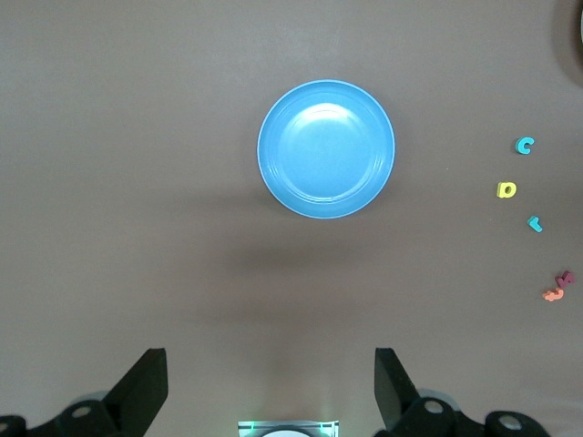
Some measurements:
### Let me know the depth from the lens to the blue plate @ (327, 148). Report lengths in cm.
~52.3 centimetres.

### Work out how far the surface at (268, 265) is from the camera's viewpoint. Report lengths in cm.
~58.0 centimetres.

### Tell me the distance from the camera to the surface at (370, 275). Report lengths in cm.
~58.6 centimetres.

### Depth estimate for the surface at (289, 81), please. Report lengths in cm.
~50.2 centimetres.

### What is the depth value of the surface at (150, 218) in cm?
~55.7 centimetres.

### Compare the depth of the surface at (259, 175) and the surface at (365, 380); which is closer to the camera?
The surface at (259, 175).

